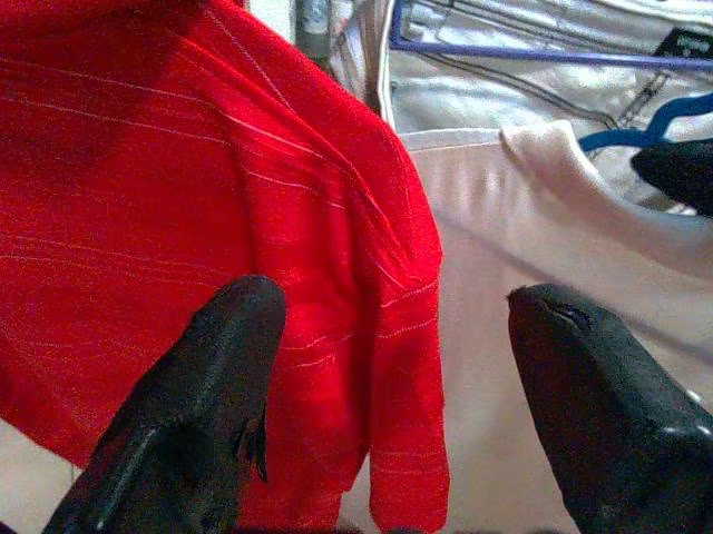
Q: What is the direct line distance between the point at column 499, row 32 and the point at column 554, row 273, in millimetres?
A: about 207 millimetres
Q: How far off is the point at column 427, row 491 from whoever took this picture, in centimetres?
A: about 17.2 centimetres
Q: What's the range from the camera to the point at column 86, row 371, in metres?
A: about 0.223 metres
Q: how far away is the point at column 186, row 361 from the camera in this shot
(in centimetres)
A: about 6.8 centimetres
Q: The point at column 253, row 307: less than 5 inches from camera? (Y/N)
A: Y
